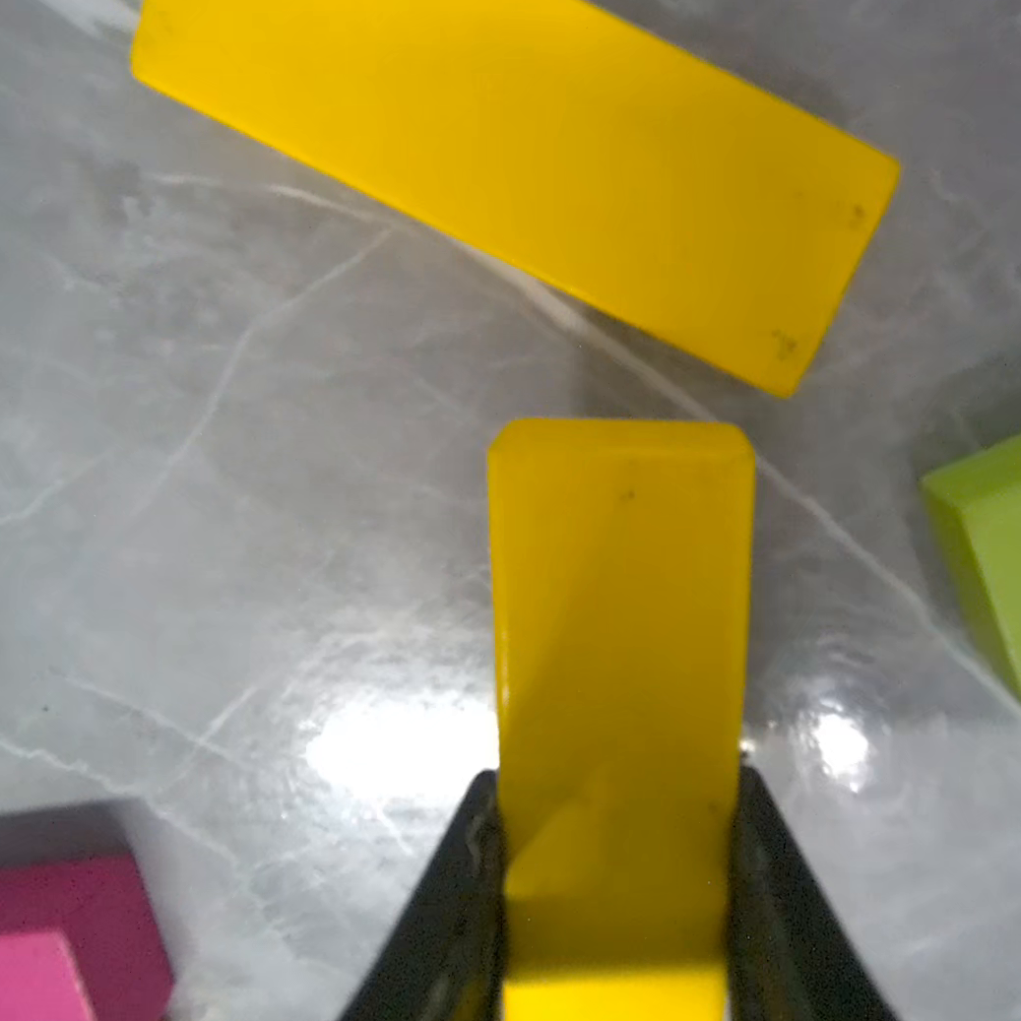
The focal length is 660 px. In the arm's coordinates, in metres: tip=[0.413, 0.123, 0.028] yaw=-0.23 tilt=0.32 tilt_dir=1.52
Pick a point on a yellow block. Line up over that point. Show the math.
Yellow block: at (333, 23)
Where the gripper would land: (592, 809)
Gap right in the image ≈ -0.031 m
Gap up in the image ≈ 0.098 m
Image right, in the arm's axes = (cos(yaw), sin(yaw)) = (cos(-0.23), sin(-0.23)) = (0.974, -0.228)
Image up, in the arm's axes = (-sin(yaw), cos(yaw)) = (0.228, 0.974)
Move = gap right · image right + gap up · image up = -0.031 · (0.974, -0.228) + 0.098 · (0.228, 0.974) = (-0.008, 0.103) m
Goal = tip + move = (0.413, 0.123) + (-0.008, 0.103) = (0.405, 0.226) m
Distance to move = √((-0.008)² + 0.103²) = 0.103 m
Already lined up (within 0.02 m)? 0.103 ≥ 0.02, so no
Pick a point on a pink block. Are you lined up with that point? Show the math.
Pink block: at (31, 950)
Where the gripper would land: (592, 809)
Gap right in the image ≈ -0.090 m
Gap up in the image ≈ -0.028 m
Image right, in the arm's axes = (cos(yaw), sin(yaw)) = (cos(-0.23), sin(-0.23)) = (0.974, -0.228)
Image up, in the arm's axes = (-sin(yaw), cos(yaw)) = (0.228, 0.974)
Move = gap right · image right + gap up · image up = -0.090 · (0.974, -0.228) + (-0.028) · (0.228, 0.974) = (-0.094, -0.007) m
Goal = tip + move = (0.413, 0.123) + (-0.094, -0.007) = (0.319, 0.116) m
Distance to move = √((-0.094)² + (-0.007)²) = 0.094 m
Lined up (within 0.02 m)? 0.094 ≥ 0.02, so no
